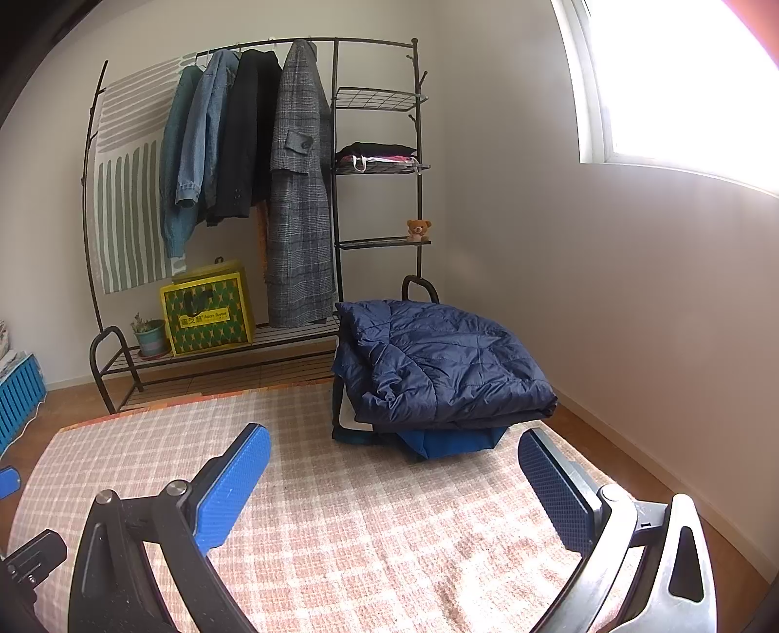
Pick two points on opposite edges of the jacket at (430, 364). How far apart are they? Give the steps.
Actual span ≈ 31.3 cm
Edges: (332, 368), (535, 361)
Span in the image = √((535 - 332)² + (368 - 361)²) = 203 px
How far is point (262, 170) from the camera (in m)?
0.746
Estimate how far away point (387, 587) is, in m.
0.233
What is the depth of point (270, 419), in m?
0.503
